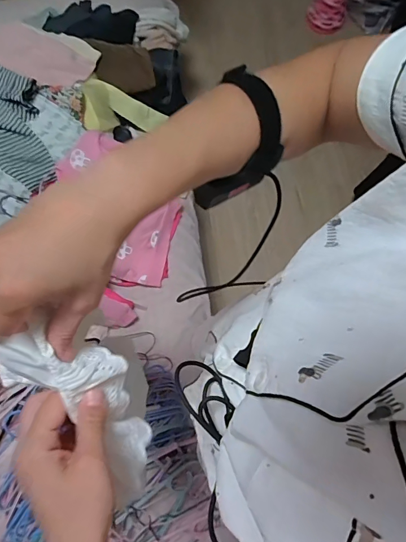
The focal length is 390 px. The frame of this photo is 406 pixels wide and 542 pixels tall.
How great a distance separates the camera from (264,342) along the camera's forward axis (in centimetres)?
31.0

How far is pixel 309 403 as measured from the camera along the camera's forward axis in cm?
22.9

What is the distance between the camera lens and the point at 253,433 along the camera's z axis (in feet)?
0.939

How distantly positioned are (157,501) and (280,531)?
2.035ft

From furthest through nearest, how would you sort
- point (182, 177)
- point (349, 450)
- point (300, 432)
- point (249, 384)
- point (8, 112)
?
point (8, 112) > point (249, 384) > point (182, 177) > point (300, 432) > point (349, 450)

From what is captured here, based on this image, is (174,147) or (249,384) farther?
(249,384)

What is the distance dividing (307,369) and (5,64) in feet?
3.261

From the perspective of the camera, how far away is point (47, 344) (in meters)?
0.286

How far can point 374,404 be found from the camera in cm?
19.0

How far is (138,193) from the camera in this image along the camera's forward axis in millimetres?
258

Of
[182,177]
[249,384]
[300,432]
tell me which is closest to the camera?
[300,432]

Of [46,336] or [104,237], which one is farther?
[46,336]

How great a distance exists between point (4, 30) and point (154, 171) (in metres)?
0.998

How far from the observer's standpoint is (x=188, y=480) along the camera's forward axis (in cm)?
83.0

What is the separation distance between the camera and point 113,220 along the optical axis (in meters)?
0.258

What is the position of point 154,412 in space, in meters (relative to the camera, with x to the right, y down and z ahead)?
(-0.109, 0.312, 0.853)

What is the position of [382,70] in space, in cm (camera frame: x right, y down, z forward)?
(11.6, -13.0, 27.1)

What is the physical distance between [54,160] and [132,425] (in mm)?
699

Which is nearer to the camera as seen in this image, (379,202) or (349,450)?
(349,450)

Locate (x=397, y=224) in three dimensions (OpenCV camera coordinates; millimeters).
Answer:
(132, -31, 281)

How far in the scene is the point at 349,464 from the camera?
211 mm

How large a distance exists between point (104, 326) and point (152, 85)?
2.131ft

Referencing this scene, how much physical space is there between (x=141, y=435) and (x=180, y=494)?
0.573 meters
